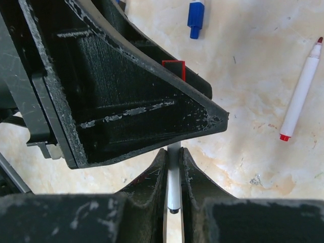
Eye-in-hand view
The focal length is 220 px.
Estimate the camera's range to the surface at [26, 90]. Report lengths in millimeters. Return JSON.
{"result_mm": 101}

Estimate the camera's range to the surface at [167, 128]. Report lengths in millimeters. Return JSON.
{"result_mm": 120}

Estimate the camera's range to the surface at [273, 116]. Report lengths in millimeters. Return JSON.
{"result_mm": 190}

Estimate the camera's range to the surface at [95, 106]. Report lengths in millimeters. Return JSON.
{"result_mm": 111}

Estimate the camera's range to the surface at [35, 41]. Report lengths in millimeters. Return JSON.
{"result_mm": 88}

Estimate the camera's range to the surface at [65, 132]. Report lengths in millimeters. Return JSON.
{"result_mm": 105}

